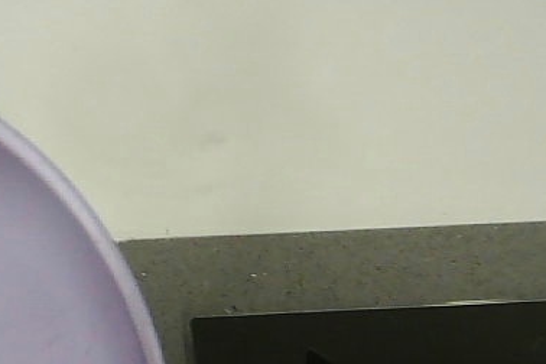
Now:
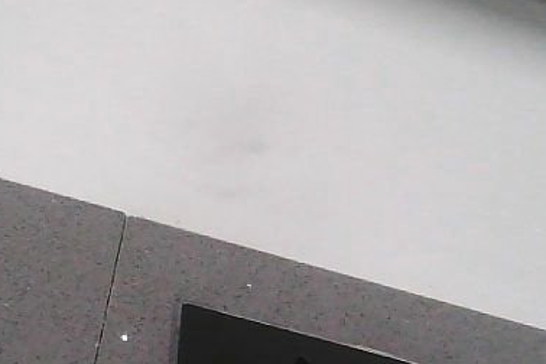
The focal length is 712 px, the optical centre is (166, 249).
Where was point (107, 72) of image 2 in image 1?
[41, 118]
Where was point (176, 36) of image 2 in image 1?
[93, 62]
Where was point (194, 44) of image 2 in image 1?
[113, 63]
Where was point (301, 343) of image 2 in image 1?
[319, 321]
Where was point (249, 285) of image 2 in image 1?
[254, 275]
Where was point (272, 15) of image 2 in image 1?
[178, 9]
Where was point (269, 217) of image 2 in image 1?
[254, 200]
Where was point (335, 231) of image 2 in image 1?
[326, 192]
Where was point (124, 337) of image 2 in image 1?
out of view
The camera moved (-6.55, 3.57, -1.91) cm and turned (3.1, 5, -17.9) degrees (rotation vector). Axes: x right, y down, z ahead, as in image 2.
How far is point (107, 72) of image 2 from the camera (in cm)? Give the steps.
In image 1: (41, 118)
Lens distortion: small
Without the rotation = (41, 118) rotated by (-3.1, -5, 17.9) degrees = (19, 113)
Disparity in x = 19 - 107 = -88 px
Pixels from centre = 19 - 166 = -147 px
Depth = (focal length * move right - pixels from centre * move ahead) / disparity = (712 * (-6.55) - (-147) * (-1.91)) / (-88) = (-4663.6 - 280.77) / (-88) = -4944.37 / (-88) = 56.2 cm
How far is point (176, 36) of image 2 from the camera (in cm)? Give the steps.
In image 1: (93, 62)
Lens distortion: small
Without the rotation = (93, 62) rotated by (-3.1, -5, 17.9) degrees = (87, 78)
Disparity in x = 87 - 176 = -89 px
Pixels from centre = 87 - 166 = -79 px
Depth = (focal length * move right - pixels from centre * move ahead) / disparity = (712 * (-6.55) - (-79) * (-1.91)) / (-89) = (-4663.6 - 150.89) / (-89) = -4814.49 / (-89) = 54.1 cm
